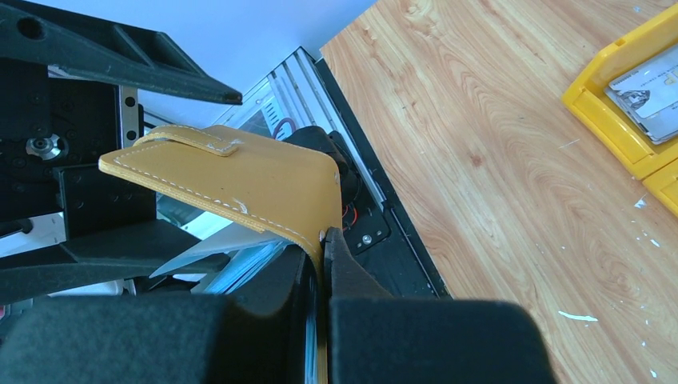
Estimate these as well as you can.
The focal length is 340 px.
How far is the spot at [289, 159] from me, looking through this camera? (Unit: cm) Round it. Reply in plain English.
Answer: From where the picture was taken, the spot at [289, 159] is about 16 centimeters away.
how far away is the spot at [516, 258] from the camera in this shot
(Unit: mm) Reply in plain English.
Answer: The estimated depth of the spot at [516, 258] from the camera is 405 millimeters.
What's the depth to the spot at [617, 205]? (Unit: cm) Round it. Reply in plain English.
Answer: The spot at [617, 205] has a depth from the camera of 37 centimeters.
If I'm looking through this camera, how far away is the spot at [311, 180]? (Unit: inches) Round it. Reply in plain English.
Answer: Looking through the camera, the spot at [311, 180] is about 6 inches away.
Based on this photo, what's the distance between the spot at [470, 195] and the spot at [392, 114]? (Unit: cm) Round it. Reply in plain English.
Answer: distance from the spot at [470, 195] to the spot at [392, 114] is roughly 18 centimeters
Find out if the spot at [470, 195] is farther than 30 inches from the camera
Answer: No.
